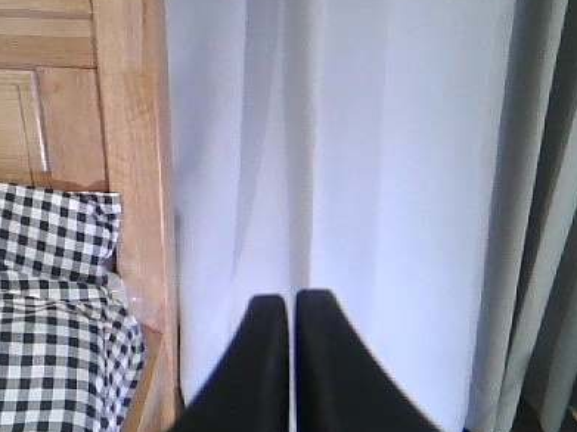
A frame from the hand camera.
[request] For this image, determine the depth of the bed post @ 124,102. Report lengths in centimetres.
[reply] 76.3 centimetres.
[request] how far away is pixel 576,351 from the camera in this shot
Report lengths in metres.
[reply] 1.199 metres.
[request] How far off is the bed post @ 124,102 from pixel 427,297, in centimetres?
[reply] 47.2 centimetres.
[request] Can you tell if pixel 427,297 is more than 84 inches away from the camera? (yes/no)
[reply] No.
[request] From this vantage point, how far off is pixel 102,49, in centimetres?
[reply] 73.4 centimetres.
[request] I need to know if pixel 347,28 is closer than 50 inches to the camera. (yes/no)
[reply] Yes.
